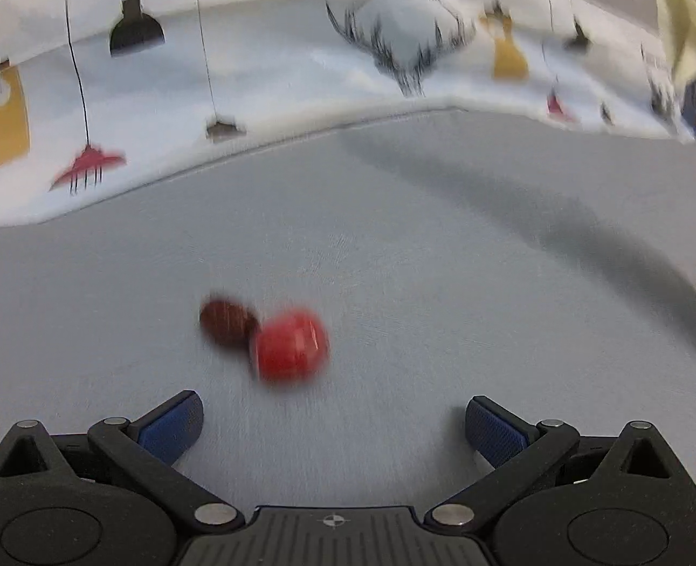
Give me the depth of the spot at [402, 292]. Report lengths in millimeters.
179 mm
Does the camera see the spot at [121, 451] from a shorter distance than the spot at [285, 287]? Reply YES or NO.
YES
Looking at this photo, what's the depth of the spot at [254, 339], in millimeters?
145 mm
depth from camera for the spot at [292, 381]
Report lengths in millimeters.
141 mm
